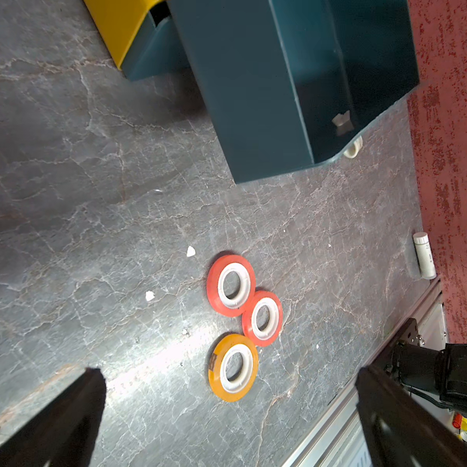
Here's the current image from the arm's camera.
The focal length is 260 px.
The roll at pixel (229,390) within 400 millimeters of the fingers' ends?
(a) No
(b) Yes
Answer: b
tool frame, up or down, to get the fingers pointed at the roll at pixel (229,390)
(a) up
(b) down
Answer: b
